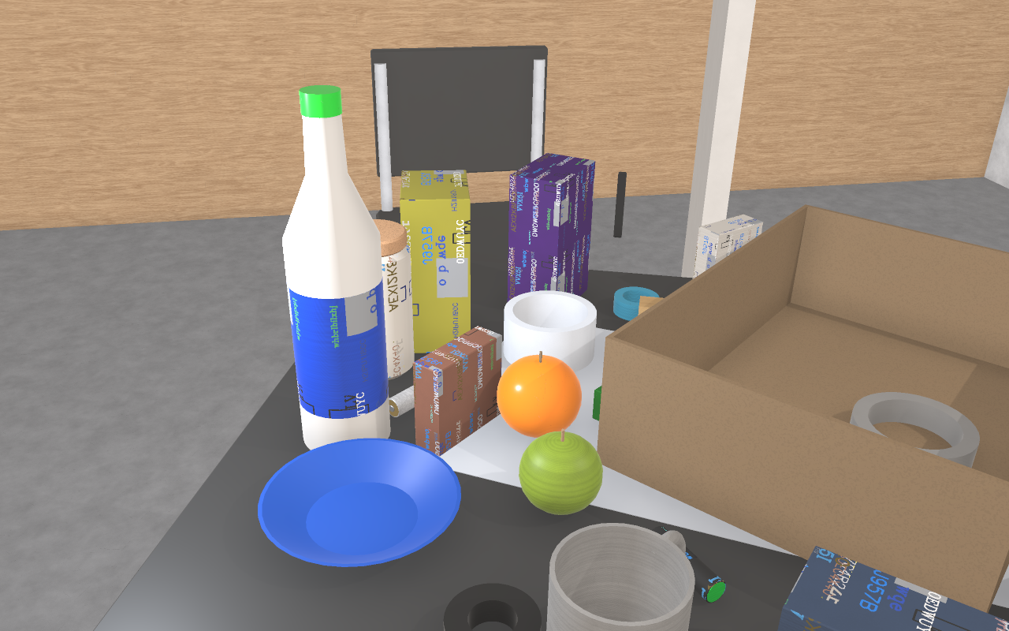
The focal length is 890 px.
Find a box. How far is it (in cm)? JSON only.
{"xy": [456, 389], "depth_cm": 74.3}
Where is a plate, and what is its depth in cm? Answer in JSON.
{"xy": [359, 502], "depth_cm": 69.3}
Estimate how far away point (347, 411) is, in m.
0.73
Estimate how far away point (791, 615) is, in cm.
50.1
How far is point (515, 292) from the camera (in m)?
0.99
